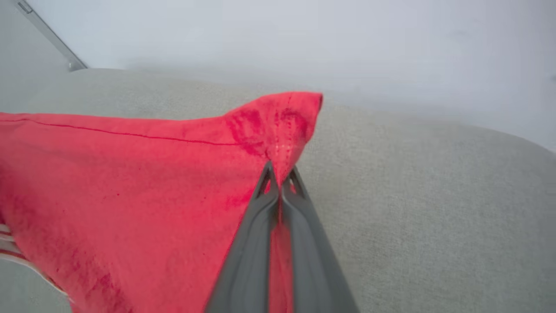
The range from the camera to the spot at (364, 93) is 0.522 m.
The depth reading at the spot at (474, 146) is 0.309 m.
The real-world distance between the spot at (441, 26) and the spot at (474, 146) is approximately 0.222 m.
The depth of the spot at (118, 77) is 0.499 m.
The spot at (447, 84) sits 0.438 m from the camera.
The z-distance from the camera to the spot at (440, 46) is 0.387 m.
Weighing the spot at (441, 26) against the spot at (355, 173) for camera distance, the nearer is the spot at (355, 173).
